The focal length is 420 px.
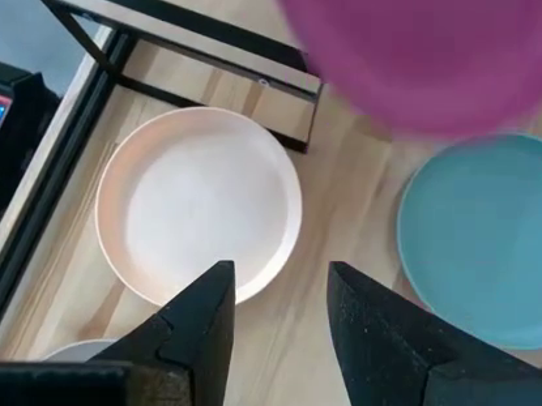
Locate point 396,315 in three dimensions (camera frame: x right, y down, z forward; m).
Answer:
(0.022, 0.020, 0.076)

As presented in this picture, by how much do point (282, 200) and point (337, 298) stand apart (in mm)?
298

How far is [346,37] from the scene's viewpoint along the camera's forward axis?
15.6 centimetres

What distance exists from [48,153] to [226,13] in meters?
0.226

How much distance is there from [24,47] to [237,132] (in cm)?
131.2

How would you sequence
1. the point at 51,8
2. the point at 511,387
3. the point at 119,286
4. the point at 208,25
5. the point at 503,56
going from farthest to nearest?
the point at 119,286 → the point at 51,8 → the point at 208,25 → the point at 503,56 → the point at 511,387

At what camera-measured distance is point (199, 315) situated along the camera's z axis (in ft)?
0.239

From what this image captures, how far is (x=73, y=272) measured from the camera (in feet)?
1.265

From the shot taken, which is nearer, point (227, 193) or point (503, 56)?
point (503, 56)

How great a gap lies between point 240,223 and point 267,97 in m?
0.128

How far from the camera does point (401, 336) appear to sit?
0.068 m

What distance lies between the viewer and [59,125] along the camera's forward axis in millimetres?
396

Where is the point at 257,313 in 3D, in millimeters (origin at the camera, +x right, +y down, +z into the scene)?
(-12, 99, 378)

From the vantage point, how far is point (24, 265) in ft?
1.254

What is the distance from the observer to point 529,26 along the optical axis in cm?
18.3

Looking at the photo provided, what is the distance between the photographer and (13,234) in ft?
1.230

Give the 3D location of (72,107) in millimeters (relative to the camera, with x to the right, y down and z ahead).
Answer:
(-191, -92, 396)

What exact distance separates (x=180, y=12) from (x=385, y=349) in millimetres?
218

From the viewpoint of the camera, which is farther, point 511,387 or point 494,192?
point 494,192

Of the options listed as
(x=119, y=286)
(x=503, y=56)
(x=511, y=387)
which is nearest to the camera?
(x=511, y=387)

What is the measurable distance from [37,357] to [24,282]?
7.0 cm

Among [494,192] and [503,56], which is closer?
[503,56]

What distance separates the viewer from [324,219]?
39.4cm
